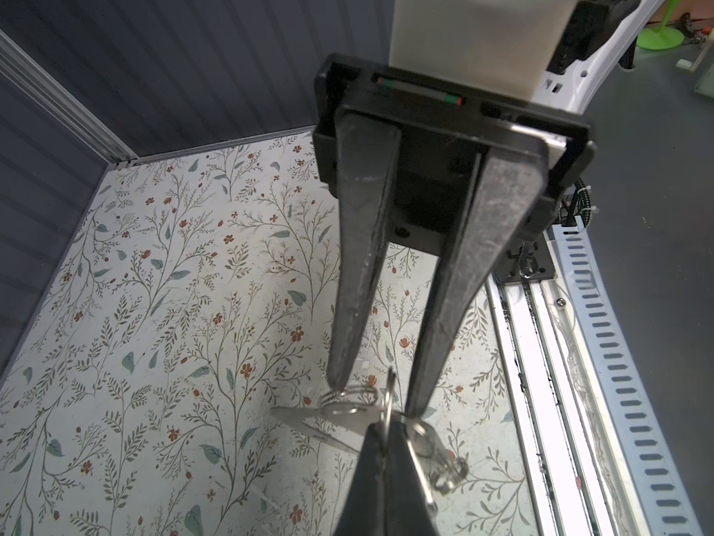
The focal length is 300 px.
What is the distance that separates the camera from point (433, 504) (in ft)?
0.870

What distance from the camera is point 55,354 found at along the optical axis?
49.2 cm

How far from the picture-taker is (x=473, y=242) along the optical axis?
0.089m

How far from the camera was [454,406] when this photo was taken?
1.054 ft

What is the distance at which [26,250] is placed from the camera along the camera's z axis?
1.881ft

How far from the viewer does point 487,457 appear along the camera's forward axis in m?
0.294

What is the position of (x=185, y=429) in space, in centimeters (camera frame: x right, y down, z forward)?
(-20.8, 18.5, 38.8)

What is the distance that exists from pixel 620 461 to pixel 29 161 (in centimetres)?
95.6

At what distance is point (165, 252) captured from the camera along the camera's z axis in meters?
0.533

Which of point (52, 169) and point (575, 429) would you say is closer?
point (575, 429)

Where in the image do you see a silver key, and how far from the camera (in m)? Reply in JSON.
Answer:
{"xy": [303, 418], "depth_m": 0.353}

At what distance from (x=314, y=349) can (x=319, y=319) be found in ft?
0.121

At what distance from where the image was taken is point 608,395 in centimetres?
28.8

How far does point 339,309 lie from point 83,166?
82.5cm

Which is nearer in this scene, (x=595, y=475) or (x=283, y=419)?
(x=595, y=475)

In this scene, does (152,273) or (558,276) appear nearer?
(558,276)

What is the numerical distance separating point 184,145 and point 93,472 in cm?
59.5

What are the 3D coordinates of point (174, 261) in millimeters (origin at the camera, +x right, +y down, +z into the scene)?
(-294, -10, 518)
